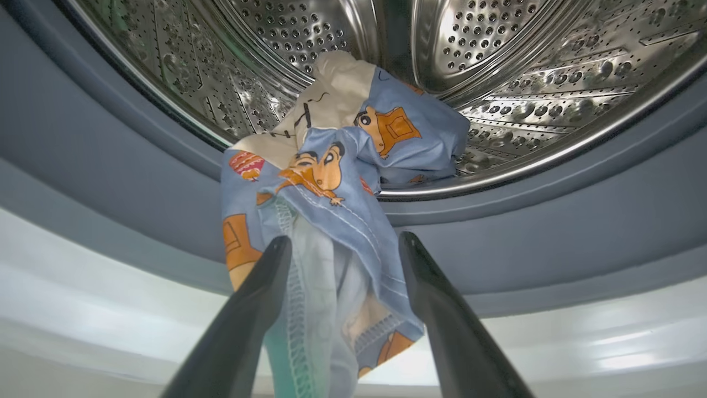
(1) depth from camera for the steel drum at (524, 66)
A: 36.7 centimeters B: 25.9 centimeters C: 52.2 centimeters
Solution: A
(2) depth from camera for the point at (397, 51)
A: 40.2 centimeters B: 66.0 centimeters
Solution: A
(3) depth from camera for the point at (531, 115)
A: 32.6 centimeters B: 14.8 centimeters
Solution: A
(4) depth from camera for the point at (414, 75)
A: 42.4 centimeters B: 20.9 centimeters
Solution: A
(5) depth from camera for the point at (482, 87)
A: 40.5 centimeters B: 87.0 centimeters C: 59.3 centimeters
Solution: A
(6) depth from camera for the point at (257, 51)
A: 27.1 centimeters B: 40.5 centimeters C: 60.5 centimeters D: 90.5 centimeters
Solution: B
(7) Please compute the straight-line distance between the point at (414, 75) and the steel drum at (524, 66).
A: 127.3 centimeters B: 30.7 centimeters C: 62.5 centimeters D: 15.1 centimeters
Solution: D
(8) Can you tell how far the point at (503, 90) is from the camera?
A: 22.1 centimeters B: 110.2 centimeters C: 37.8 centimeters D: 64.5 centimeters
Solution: C
